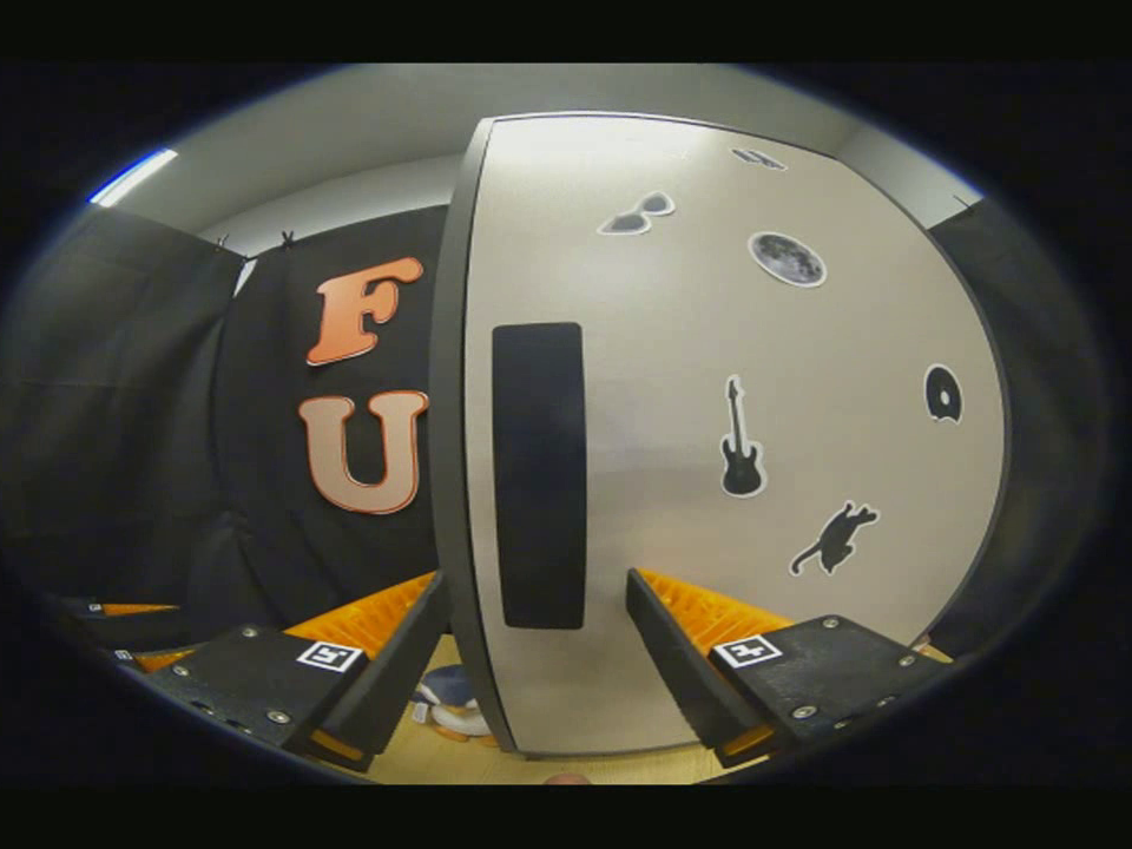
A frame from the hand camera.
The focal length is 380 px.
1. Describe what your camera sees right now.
A large pale panel with a tall black rectangle and several dark stickers stands in front of your two orange and black gripper fingers. Dark curtains hang around the space, with big orange letters on the left one. A penguin-like figure is partly visible on the light wood-coloured surface below.
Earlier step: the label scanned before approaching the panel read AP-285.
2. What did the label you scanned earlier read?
AP-285
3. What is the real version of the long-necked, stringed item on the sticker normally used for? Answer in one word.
Music
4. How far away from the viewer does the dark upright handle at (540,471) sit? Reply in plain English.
Close to 13.7 centimeters.
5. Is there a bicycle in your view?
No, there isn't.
